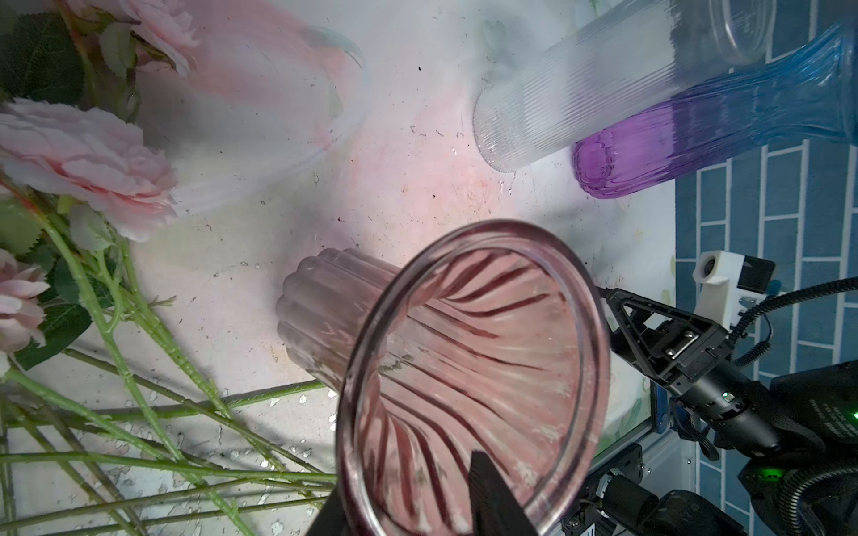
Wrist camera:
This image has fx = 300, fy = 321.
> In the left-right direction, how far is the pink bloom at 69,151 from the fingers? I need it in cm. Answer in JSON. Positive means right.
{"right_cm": -16.3}
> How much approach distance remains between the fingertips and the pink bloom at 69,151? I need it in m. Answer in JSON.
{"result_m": 0.090}
